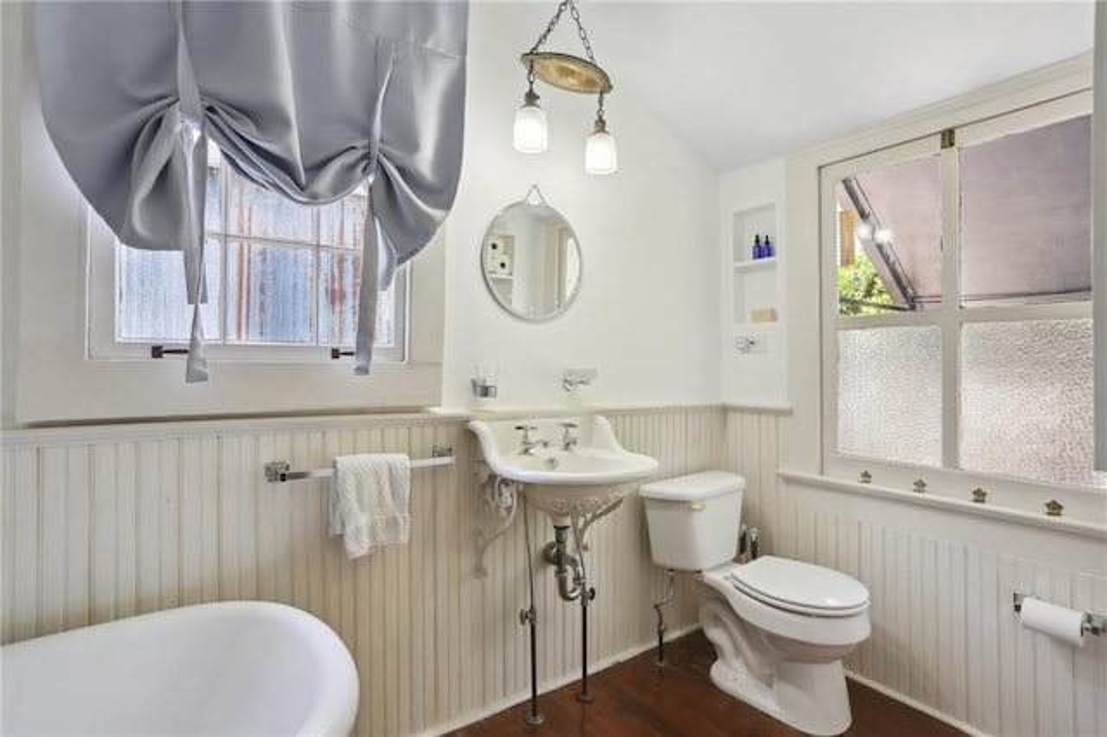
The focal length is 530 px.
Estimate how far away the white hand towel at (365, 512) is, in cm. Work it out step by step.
Opposite edges: (369, 453), (369, 554)
Physical span ≈ 29.9 cm
Span in the image = 554 - 453 = 101 px
Depth = focal length × physical span / span in the image = 530 × 29.9 / 101 = 156.9 cm
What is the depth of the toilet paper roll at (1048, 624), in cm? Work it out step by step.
Opposite edges: (1019, 611), (1082, 629)
Physical span ≈ 19.8 cm
Span in the image = √((1082 - 1019)² + (629 - 611)²) = 66 px
Depth = focal length × physical span / span in the image = 530 × 19.8 / 66 = 159.0 cm
